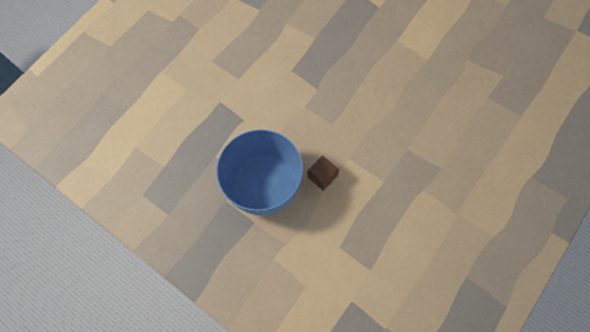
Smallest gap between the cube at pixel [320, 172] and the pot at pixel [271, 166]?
1.0 cm

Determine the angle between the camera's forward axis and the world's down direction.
21 degrees

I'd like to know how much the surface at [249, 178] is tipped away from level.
0 degrees

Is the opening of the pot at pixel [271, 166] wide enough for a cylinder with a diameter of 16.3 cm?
No

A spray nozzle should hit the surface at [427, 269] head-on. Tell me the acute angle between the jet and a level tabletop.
90 degrees

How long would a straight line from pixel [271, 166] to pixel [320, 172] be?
7.9 cm

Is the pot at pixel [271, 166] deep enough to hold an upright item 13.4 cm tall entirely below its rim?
No

